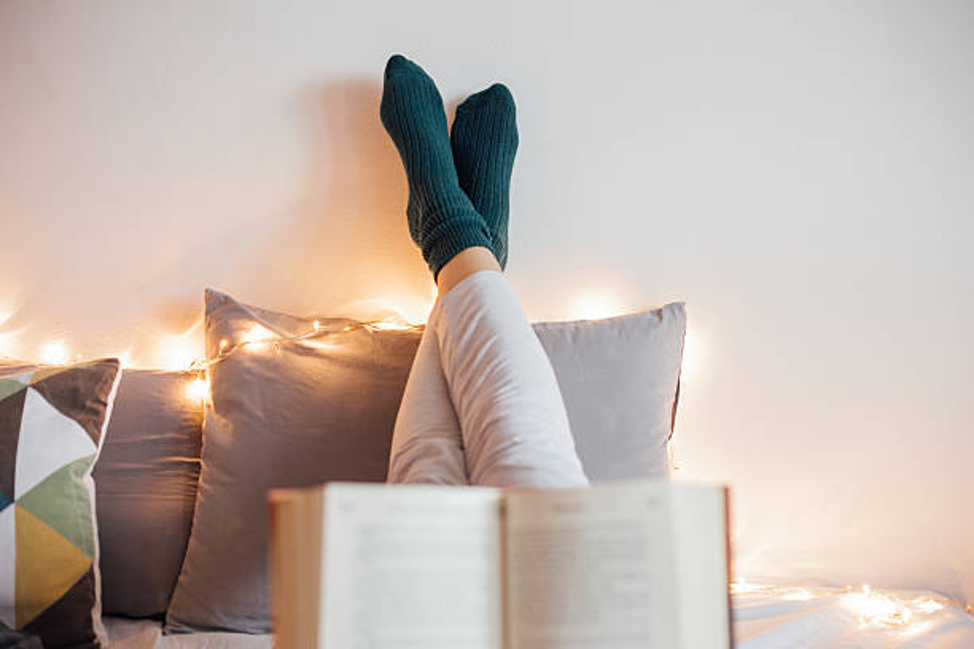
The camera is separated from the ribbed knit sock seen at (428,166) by 40.0 in.
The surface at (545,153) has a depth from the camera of 44.0 in.
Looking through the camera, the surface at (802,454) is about 41.1 in away.
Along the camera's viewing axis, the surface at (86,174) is 44.9 in out.
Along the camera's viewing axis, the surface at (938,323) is 40.7 in out.
